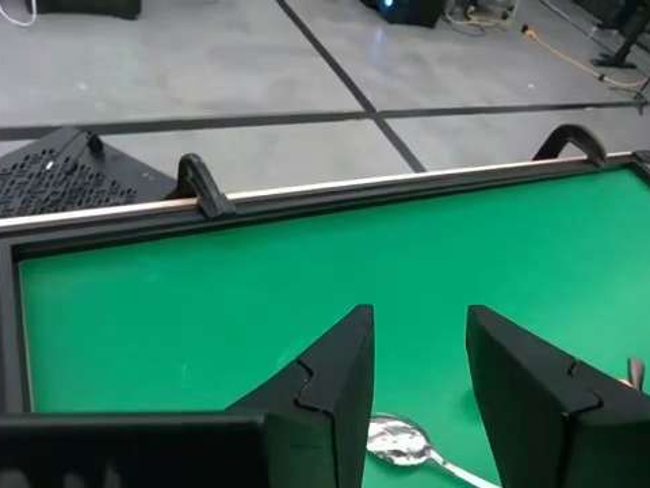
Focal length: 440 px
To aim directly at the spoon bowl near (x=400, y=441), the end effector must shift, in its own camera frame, down.
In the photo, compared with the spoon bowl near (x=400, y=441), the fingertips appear higher.
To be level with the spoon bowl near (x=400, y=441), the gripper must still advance 0.144 m.
